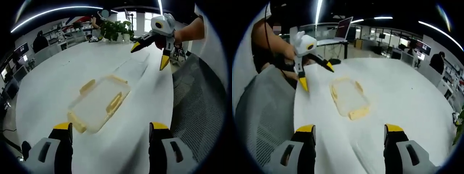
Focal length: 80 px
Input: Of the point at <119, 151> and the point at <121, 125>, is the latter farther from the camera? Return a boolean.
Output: true
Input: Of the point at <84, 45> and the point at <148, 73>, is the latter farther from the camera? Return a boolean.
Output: false
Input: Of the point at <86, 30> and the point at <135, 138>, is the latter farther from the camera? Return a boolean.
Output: false
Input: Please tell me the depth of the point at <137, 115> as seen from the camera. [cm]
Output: 17.3
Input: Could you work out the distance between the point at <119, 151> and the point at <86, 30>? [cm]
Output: 447.8
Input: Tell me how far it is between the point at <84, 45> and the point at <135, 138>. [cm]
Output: 102.3
